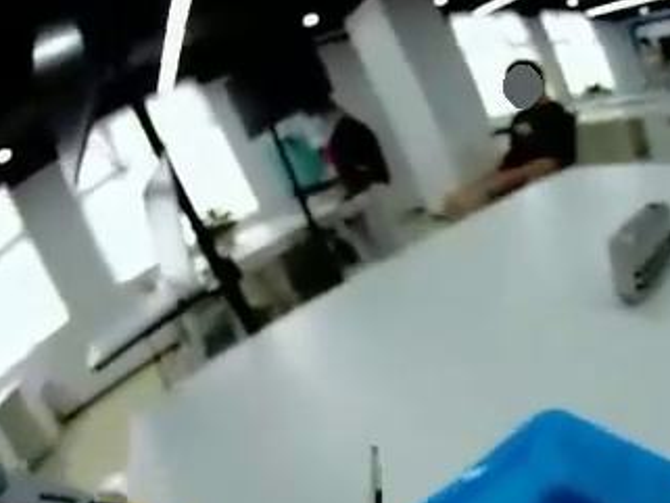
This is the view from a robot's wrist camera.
Compute the depth of the surface at (274, 476) in camera coordinates. Use centimetres. Number only. -> 33.3
checking depth order, the surface at (426, 126) or the surface at (623, 378) nearer the camera? -> surface at (623, 378)
what depth is the surface at (414, 376) at
Use centimetres. Number only. -> 39.8
Work out whether the surface at (631, 376) or the surface at (272, 351) is the more distant one. -> surface at (272, 351)
For this image, determine the depth of the surface at (385, 78). Use centimetres. Number only. -> 391.9
dist the surface at (272, 351) to the surface at (623, 378)? Use centimetres. Number only. -> 47.8
How distant is the surface at (631, 376) from the surface at (414, 376)? Use centimetres. Number only. -> 20.1
